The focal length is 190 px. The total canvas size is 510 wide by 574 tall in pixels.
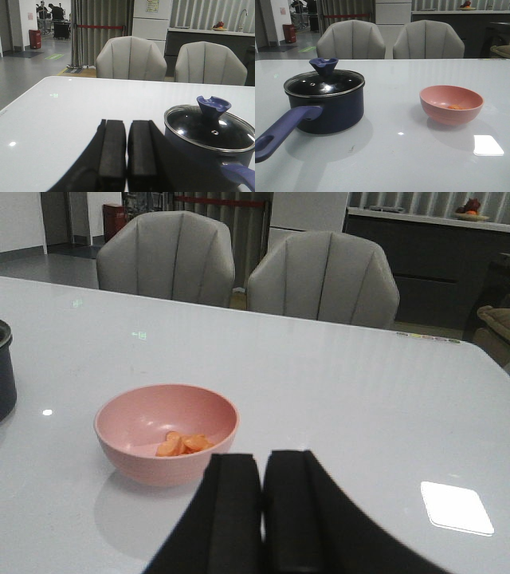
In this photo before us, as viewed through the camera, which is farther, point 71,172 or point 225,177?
point 225,177

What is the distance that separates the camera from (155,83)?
0.915 m

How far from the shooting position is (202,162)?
322mm

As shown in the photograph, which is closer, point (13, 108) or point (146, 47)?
point (13, 108)

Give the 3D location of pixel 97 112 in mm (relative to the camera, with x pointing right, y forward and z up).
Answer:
(-93, 599, -78)

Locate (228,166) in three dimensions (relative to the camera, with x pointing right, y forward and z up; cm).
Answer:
(14.9, 29.1, -11.6)

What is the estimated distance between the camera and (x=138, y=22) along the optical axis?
123.03 inches

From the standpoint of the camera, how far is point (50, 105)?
62.5 centimetres

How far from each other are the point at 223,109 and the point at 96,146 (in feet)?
1.067

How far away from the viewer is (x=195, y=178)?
0.221 feet

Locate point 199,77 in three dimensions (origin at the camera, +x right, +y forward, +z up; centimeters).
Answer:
(51.1, 139.2, 6.9)

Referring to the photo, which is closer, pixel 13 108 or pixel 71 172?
pixel 71 172

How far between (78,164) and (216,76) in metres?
1.447

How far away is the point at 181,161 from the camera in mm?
77

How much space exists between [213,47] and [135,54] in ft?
1.787

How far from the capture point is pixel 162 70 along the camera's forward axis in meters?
1.303

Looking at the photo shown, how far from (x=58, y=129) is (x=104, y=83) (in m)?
0.389

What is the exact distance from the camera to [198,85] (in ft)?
3.000

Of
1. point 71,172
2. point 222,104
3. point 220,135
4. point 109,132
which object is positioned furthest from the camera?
point 222,104

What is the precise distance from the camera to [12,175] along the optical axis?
0.348m

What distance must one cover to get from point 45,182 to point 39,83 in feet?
1.756

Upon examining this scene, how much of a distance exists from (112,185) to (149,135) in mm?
32

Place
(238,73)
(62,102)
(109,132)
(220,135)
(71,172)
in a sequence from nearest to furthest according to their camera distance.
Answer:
(71,172) → (109,132) → (220,135) → (62,102) → (238,73)
